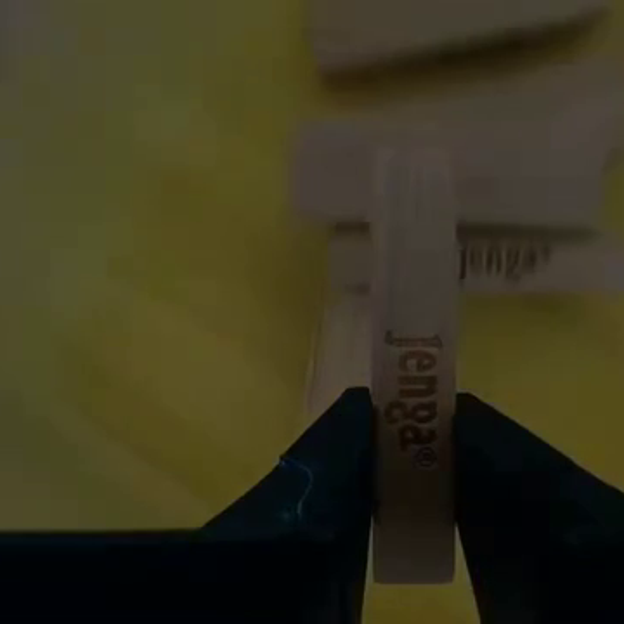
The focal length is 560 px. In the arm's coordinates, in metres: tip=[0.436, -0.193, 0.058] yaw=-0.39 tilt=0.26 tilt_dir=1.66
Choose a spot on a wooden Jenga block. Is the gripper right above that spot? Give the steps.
Wooden Jenga block: pixel (411, 432)
Spot straight below the gripper: (414, 409)
Gap right in the picture ≈ 0.000 m
Gap up in the picture ≈ 0.000 m
Picture right, in the arm's axes = (cos(yaw), sin(yaw)) = (cos(-0.39), sin(-0.39)) = (0.925, -0.380)
Picture up, in the arm's axes = (-sin(yaw), cos(yaw)) = (0.380, 0.925)
Move = gap right * picture right + gap up * picture up = 0.000 * (0.925, -0.380) + 0.000 * (0.380, 0.925) = (0.000, 0.000) m
Goal = tip + move = (0.436, -0.193) + (0.000, 0.000) = (0.436, -0.193) m
Length of the move = sqrt(0.000^2 + 0.000^2) = 0.000 m
Lined up (within 0.02 m)? 0.000 < 0.02, so yes
